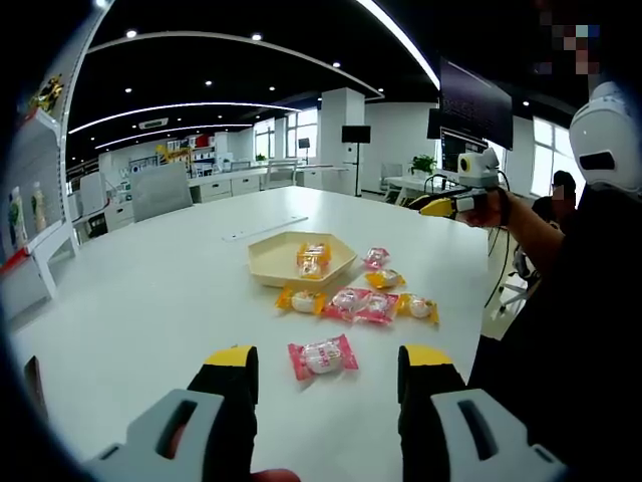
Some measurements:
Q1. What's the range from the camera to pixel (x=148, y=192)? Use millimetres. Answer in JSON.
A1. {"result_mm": 989}

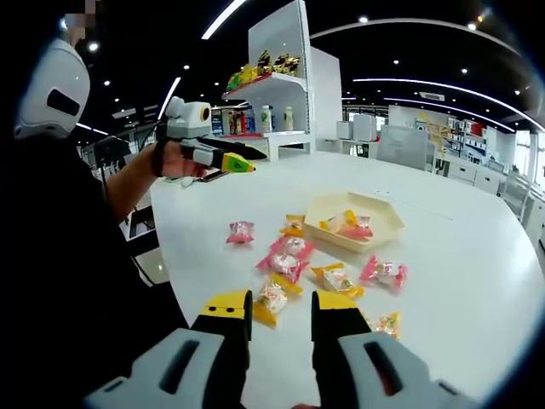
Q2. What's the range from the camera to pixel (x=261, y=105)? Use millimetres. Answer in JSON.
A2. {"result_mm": 1305}

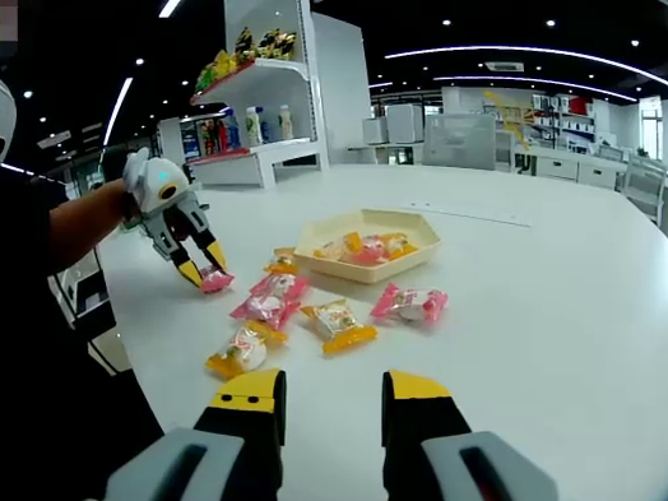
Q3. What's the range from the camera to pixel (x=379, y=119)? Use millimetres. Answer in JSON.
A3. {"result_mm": 2537}

